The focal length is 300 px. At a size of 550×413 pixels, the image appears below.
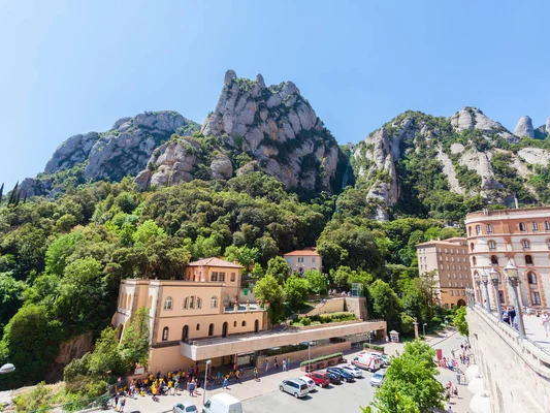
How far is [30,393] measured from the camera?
22.5 meters

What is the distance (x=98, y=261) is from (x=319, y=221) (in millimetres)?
51951

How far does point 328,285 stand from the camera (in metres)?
54.5

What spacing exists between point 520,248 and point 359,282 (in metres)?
23.4

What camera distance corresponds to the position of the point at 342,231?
65.0 m

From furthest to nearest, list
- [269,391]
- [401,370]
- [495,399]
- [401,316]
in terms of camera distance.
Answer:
[401,316] > [269,391] > [401,370] > [495,399]

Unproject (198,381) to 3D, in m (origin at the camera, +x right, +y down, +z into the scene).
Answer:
(-6.81, 15.62, 26.46)

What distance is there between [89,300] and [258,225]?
33826 mm

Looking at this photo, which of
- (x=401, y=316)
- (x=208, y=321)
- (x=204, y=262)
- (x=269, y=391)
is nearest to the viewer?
(x=269, y=391)

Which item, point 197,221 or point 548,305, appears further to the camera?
point 197,221

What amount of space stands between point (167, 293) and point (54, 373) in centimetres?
1528

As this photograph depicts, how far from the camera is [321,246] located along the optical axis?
59.1m

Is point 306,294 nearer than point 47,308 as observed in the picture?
No

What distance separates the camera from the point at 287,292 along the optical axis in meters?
42.2

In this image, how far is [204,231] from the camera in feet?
183

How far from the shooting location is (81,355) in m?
32.5

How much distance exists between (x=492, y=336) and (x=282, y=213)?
5376 centimetres

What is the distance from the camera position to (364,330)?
4299cm

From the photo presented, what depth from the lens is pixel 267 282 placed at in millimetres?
36801

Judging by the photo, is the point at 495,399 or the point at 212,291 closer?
the point at 495,399

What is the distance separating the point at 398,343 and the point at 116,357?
39537 millimetres

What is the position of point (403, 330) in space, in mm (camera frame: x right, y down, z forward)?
(21879, 21172, 50343)

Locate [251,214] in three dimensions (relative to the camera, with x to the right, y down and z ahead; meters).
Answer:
(-5.01, 1.72, 62.60)
